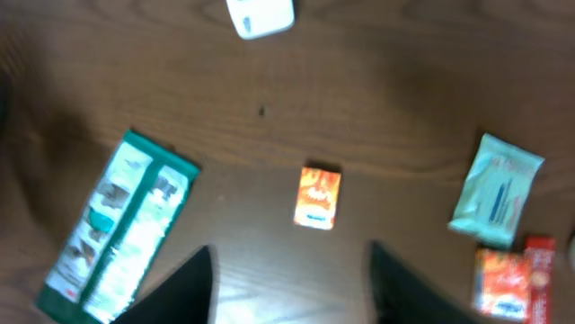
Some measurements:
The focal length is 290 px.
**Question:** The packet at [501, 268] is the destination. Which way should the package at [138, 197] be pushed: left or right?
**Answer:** right

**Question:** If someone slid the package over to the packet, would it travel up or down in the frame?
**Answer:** down

